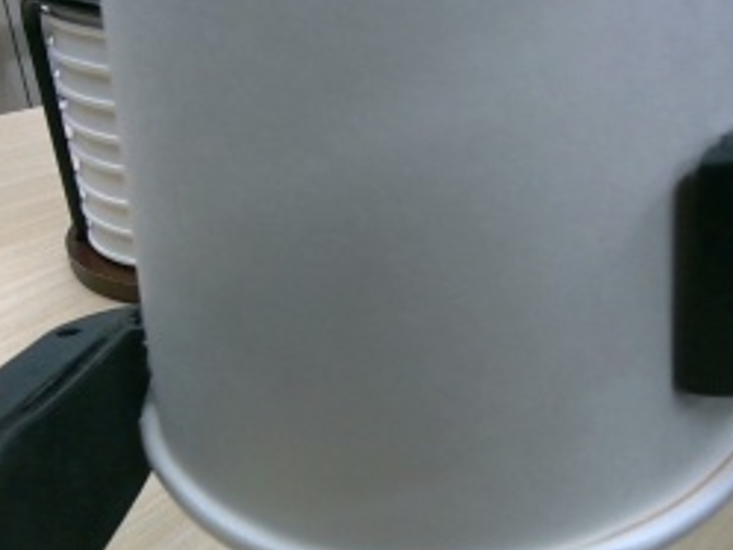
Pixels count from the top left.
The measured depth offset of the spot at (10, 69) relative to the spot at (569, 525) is 1498 mm.
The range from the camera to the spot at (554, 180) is 48 mm.
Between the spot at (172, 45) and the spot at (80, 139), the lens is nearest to the spot at (172, 45).
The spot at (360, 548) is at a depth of 62 mm.
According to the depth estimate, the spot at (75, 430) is 71 mm from the camera.
